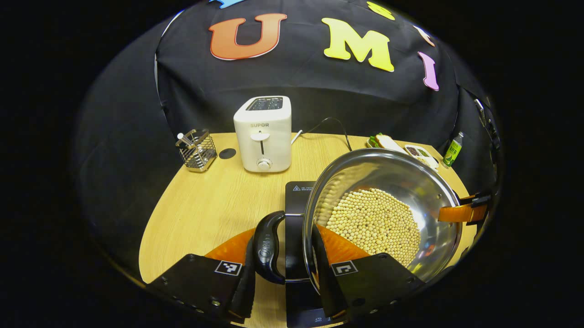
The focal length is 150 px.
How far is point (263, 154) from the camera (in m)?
0.30
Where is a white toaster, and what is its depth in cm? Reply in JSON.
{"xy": [262, 119], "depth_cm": 24.6}
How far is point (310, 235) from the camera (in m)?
0.11
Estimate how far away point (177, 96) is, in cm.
39.9
